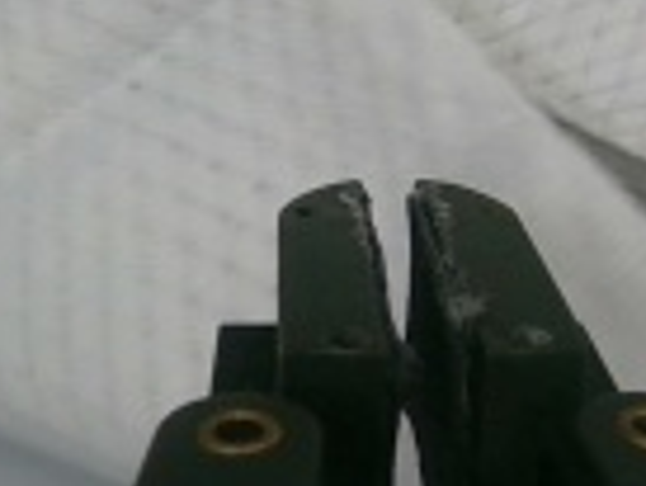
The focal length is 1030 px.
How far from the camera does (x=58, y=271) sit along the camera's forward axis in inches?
6.80

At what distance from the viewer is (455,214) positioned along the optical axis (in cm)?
10.2

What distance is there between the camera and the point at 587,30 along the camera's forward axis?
0.188m

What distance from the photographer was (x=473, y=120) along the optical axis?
176mm

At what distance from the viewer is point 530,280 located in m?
0.088

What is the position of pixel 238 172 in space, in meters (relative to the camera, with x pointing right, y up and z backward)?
(-0.014, 0.012, -0.176)

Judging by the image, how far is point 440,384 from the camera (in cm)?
8.6

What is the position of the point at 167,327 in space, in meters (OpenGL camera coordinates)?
(-0.025, -0.014, -0.166)

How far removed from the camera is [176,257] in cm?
17.1

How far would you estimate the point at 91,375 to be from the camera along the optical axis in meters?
0.165

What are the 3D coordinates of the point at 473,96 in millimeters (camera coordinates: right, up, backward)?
(26, 25, -178)

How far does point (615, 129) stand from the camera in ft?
0.578
